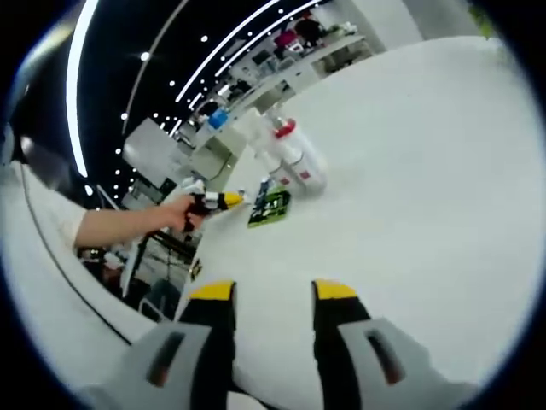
### Compare the depth of the red cap near (285,129) and the white table near (409,196); which is closer to the camera?
Options: the red cap | the white table
the white table

### Compare the depth of the surface at (201,345) and the surface at (299,166); which is closer to the camera?
Options: the surface at (201,345) | the surface at (299,166)
the surface at (201,345)

### Compare the depth of the surface at (142,239) and the surface at (226,150); which is closer to the camera?
Options: the surface at (226,150) | the surface at (142,239)
the surface at (142,239)

### Compare the depth of the surface at (205,152) and the surface at (333,173); which is closer to the camera?
Options: the surface at (333,173) | the surface at (205,152)
the surface at (333,173)

### What is the Euclidean distance between the red cap near (285,129) and the white table near (409,196)?
Options: 6 centimetres | 9 centimetres | 21 centimetres | 14 centimetres
21 centimetres

### Find the depth of the surface at (218,144).
Options: 731 centimetres | 364 centimetres
364 centimetres

### Find the real distance, not the image one, between the surface at (333,173) and the surface at (142,239).
Options: 37 centimetres | 62 centimetres
62 centimetres

